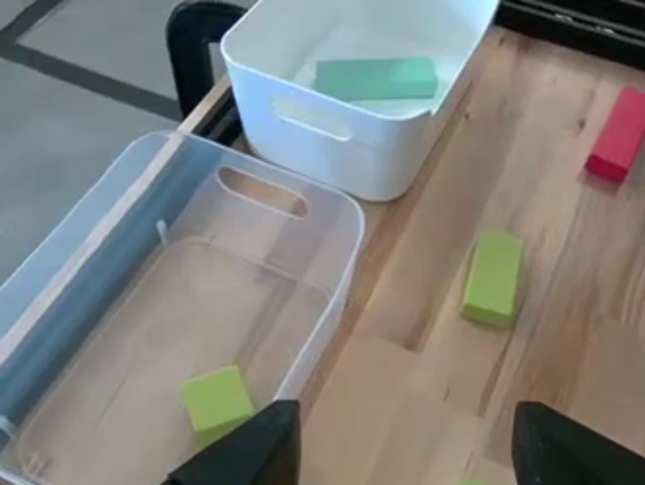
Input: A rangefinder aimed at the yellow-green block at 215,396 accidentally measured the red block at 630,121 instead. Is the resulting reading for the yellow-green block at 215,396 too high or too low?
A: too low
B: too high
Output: B
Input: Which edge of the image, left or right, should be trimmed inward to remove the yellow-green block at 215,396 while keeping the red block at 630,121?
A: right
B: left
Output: B
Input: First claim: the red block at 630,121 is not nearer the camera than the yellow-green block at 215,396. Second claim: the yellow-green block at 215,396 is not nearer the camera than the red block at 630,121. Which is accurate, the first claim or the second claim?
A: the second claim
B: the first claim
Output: B
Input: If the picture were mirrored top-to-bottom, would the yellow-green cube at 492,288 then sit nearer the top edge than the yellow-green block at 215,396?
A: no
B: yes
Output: A
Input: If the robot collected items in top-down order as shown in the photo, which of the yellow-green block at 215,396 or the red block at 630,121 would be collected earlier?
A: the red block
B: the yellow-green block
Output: A
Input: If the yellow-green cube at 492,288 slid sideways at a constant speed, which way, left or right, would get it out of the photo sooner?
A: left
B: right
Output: B
